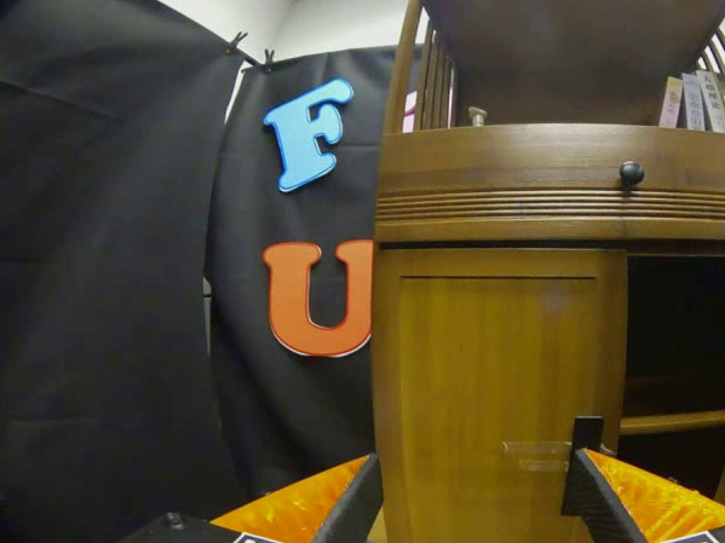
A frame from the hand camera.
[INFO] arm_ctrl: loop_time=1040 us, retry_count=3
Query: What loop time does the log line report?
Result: The log line reports a loop time of 1040 us.
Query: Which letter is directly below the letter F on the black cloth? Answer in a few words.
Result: The letter U
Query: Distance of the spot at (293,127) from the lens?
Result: 37.8 in or so.
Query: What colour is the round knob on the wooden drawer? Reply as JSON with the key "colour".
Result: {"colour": "black"}
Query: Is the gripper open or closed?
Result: The gripper is open, with its two fingers spread apart.
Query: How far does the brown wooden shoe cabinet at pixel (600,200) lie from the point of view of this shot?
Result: I'd say 12.3 in.
